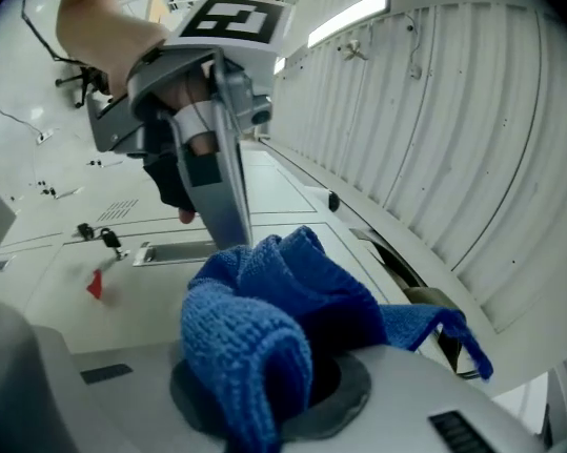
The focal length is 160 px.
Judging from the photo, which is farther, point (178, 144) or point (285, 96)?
point (285, 96)

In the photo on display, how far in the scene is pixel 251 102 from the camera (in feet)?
0.34

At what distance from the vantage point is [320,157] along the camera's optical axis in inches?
88.62

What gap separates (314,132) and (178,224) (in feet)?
8.80

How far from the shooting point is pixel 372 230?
1186 mm

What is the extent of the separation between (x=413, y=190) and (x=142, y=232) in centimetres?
148.6

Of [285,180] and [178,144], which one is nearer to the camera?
[178,144]

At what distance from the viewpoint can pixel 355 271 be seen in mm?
170

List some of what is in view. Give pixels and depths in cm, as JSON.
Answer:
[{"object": "pale grey lockers", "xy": [139, 300], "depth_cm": 10.0}]

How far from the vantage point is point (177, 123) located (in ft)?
0.24

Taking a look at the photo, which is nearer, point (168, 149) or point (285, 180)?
point (168, 149)

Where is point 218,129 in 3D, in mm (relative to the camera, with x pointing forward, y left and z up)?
(76, 34, 53)

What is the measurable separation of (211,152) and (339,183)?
1.89 m

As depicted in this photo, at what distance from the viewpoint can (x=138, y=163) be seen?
0.44 m

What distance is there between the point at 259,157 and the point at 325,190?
0.32 m

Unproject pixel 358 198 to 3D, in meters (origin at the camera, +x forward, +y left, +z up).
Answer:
(1.489, -0.730, 0.285)

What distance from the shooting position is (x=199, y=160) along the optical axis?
79 mm

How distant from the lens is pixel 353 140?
1.58 meters
